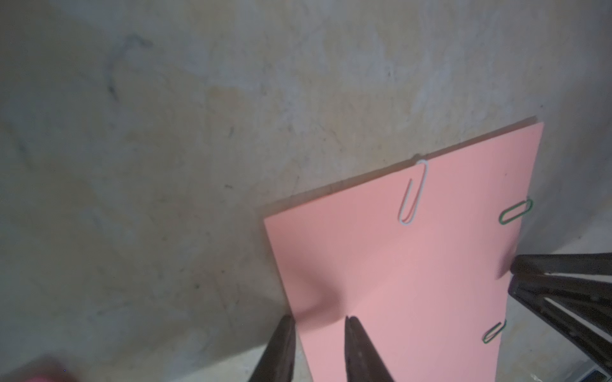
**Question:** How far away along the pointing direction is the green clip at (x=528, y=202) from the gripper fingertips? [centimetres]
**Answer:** Roughly 5.2 cm

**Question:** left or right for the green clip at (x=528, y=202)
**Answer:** Right

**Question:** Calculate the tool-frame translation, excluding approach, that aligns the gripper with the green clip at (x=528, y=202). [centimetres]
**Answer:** Right: 12.8 cm, up: 3.1 cm

